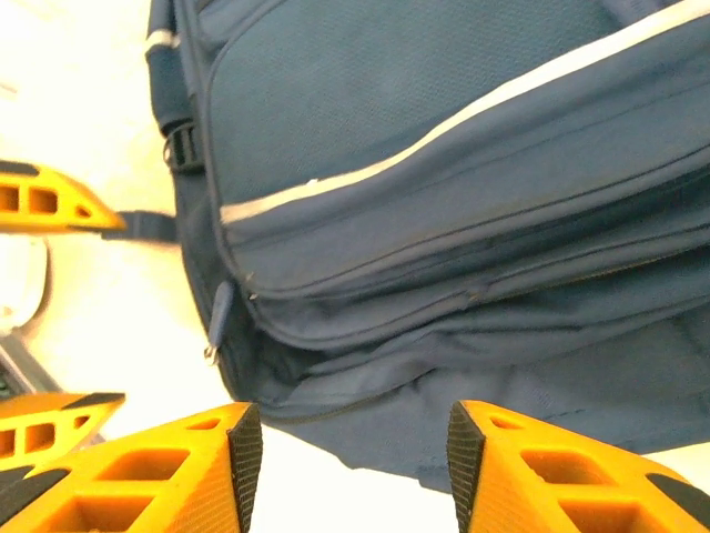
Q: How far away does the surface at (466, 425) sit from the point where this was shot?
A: Roughly 83 mm from the viewpoint.
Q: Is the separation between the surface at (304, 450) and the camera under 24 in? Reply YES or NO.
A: YES
